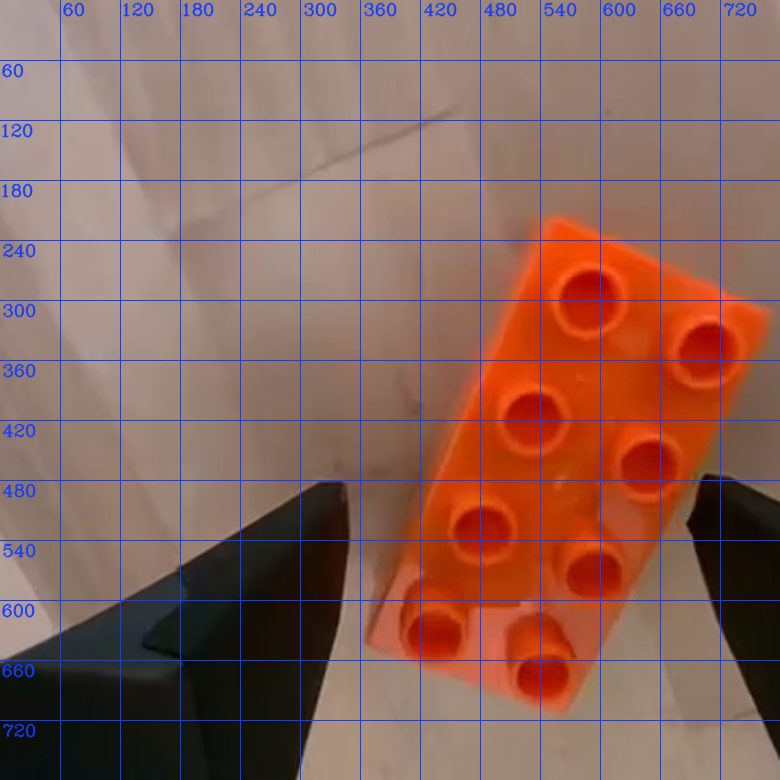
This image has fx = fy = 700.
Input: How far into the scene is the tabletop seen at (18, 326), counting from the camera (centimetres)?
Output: 10.6 cm
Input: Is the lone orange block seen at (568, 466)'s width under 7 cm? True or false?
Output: True
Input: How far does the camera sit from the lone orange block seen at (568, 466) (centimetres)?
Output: 9.3 cm
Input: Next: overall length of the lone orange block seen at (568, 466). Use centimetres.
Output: 6.3 cm
